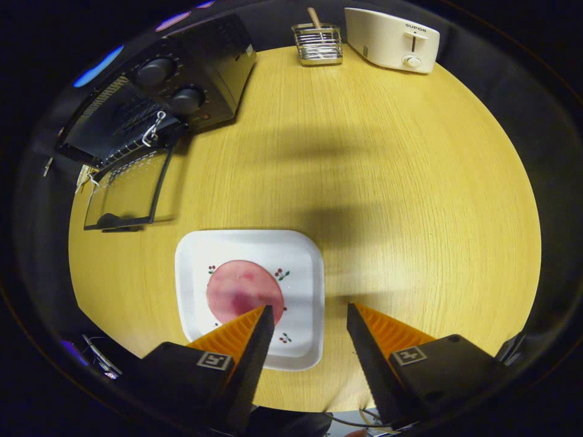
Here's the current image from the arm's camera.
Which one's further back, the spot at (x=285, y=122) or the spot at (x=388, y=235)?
the spot at (x=285, y=122)

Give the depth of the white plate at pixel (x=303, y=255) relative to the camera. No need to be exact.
around 18 cm

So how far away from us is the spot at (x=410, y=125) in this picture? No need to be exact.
around 18 cm

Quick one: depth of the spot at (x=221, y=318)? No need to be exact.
around 18 cm

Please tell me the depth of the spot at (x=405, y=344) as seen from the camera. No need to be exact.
around 7 cm

